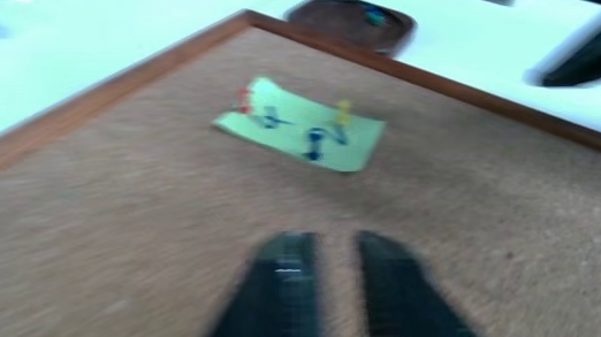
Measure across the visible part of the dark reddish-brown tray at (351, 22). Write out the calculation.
True span ≈ 9.4 cm
Edges: (297, 6), (409, 39)
Span in pixels = √((409 − 297)² + (39 − 6)²) = 117 px
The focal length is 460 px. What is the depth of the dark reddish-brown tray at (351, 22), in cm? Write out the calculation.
Distance = focal length × true span / span in pixels = 460 × 9.4 / 117 = 37.0 cm
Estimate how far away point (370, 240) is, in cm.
8.9
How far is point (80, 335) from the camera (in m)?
0.148
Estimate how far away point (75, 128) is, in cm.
22.7
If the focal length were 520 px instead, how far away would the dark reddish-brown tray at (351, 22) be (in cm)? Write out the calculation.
Distance = focal length × true span / span in pixels = 520 × 9.4 / 117 = 41.8 cm
